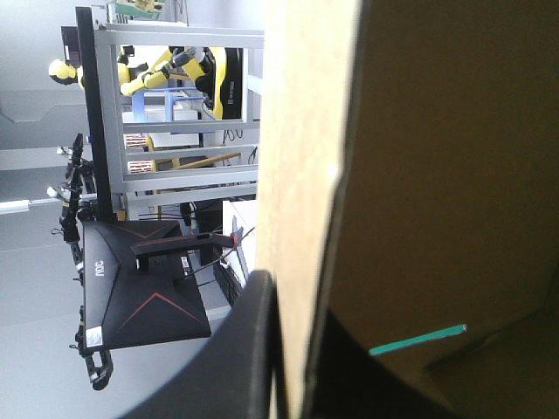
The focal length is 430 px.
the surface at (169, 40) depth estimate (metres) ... 0.944
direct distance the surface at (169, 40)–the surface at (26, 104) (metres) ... 3.001
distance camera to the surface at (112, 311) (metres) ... 0.821
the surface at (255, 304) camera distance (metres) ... 0.095
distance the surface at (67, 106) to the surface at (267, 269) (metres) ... 3.824
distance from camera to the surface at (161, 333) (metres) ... 0.798
